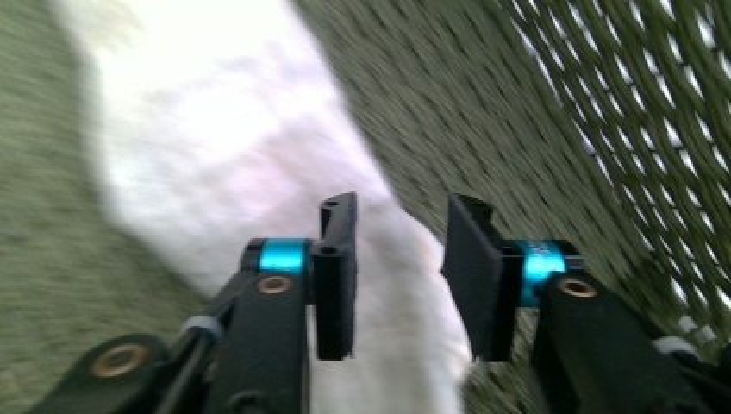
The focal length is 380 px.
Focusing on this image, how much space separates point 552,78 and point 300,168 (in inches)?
4.49

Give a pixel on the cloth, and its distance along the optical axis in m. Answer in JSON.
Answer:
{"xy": [224, 147], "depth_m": 0.147}

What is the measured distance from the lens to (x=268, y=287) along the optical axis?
71 mm

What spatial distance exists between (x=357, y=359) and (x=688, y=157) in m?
0.141

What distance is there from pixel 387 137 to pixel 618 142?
0.093 m

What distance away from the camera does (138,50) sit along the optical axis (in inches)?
5.63

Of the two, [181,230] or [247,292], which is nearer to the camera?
[247,292]

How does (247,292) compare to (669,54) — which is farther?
(669,54)

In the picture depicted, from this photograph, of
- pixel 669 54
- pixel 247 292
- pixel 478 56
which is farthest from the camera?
pixel 478 56

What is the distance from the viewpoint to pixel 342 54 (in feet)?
0.503

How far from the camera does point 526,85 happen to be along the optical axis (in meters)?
0.164

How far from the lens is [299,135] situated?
15.1cm

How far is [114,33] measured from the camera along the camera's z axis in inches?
5.59

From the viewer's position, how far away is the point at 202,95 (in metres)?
0.146

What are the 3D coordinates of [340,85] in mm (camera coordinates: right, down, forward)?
(-10, -50, 153)

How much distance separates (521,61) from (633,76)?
4.8 centimetres

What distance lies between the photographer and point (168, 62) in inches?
5.68

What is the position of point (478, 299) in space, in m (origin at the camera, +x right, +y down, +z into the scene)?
(0.025, 0.021, 0.084)
